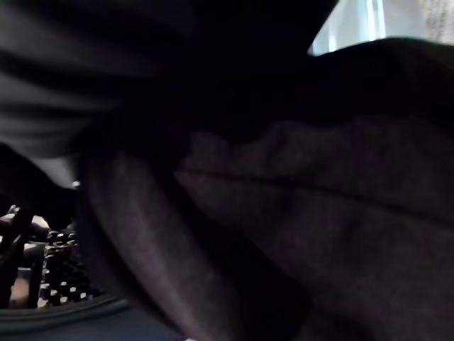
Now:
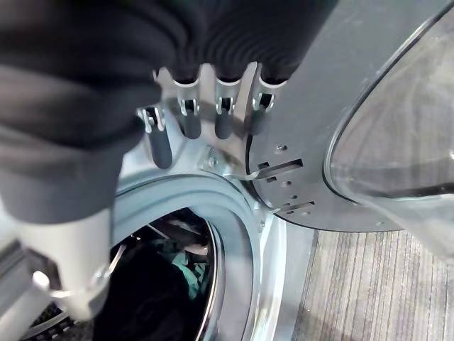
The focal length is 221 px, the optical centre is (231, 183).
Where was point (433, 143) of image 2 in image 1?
out of view
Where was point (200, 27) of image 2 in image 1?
moved
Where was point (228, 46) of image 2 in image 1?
moved
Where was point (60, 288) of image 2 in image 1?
out of view
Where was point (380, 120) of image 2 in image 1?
out of view
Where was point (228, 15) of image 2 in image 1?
moved
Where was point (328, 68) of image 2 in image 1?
moved
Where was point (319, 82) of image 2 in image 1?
moved
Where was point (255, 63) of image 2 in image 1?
moved
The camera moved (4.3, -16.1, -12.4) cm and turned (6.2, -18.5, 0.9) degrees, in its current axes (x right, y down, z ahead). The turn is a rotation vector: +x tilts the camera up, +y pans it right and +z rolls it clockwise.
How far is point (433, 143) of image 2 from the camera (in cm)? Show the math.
Same point in image 1: out of view, so can't triangulate
Estimated depth: about 5.3 cm
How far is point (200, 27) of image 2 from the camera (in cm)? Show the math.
Same point in image 1: it moved, so can't triangulate
Estimated depth: about 6.8 cm
